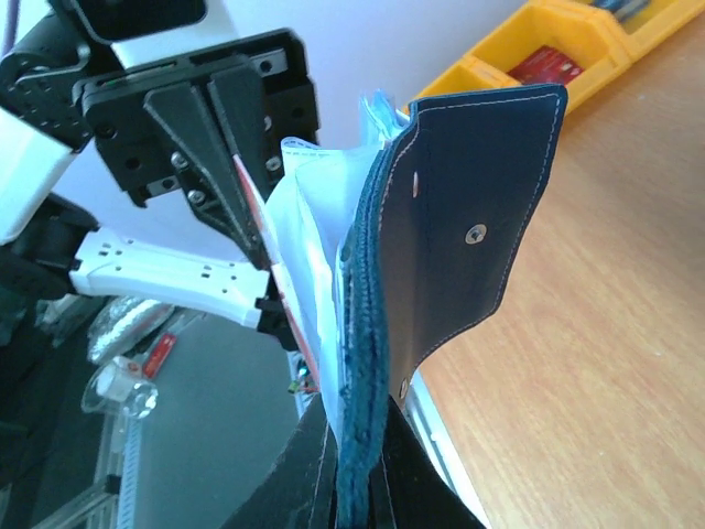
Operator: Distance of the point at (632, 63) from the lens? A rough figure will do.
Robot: 0.51 m.
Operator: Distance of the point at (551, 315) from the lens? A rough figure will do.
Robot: 0.44 m.
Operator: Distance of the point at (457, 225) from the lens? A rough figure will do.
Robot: 0.14 m.
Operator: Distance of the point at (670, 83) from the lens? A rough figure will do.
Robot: 0.49 m.
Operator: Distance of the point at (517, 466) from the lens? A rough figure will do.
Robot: 0.39 m.
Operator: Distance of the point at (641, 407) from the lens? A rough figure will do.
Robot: 0.35 m.
